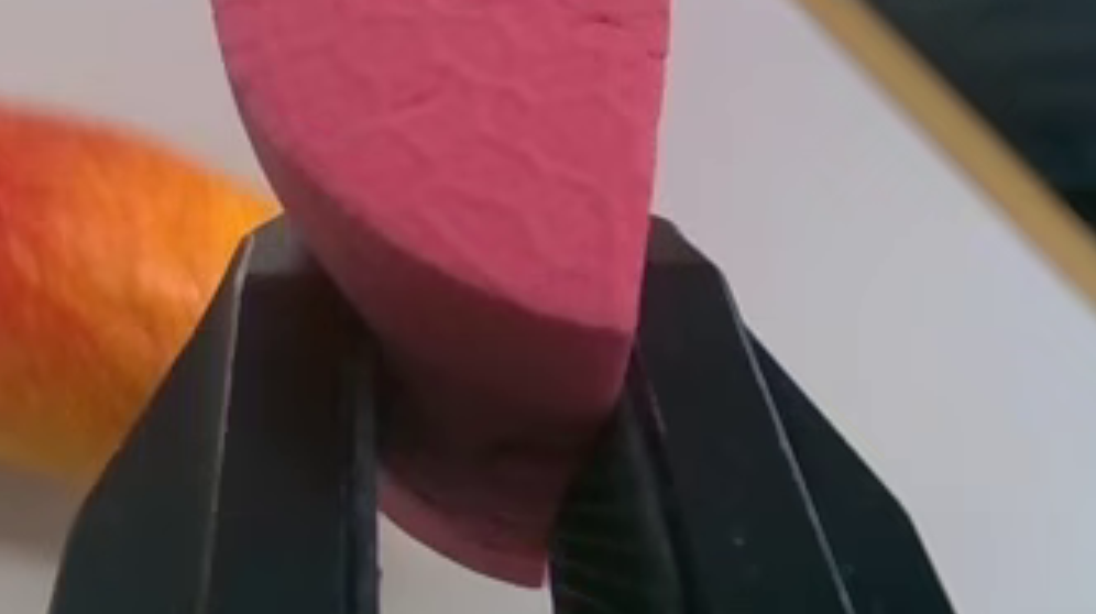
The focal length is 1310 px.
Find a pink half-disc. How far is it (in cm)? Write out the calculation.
Position in the image: (463, 70)
Opposite edges: (225, 62), (659, 129)
Apparent size = sqrt((659 - 225)^2 + (129 - 62)^2) = 439 px
Actual size ≈ 2.3 cm
Distance = focal length * actual size / apparent size = 1310 * 2.3 / 439 = 6.9 cm
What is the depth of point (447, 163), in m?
0.06
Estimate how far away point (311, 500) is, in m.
0.06
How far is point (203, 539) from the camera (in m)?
0.06
